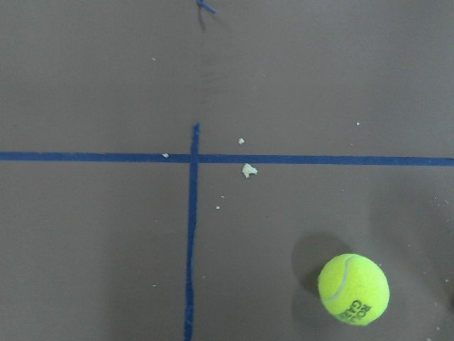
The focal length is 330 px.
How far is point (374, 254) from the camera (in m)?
0.377
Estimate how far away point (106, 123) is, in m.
0.359
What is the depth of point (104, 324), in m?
0.354
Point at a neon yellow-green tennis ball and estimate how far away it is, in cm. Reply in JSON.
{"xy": [354, 290], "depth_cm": 31.4}
